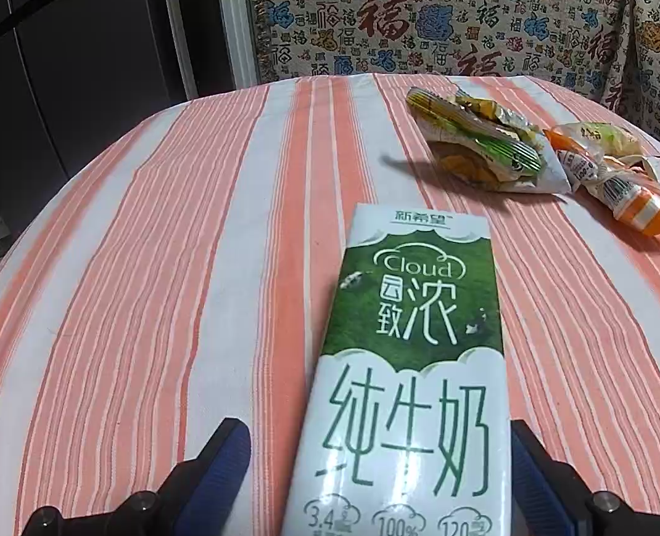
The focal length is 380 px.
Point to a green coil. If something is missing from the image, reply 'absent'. absent
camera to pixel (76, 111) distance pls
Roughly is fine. 0.81 m
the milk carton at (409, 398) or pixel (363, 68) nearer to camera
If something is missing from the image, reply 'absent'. The milk carton at (409, 398)
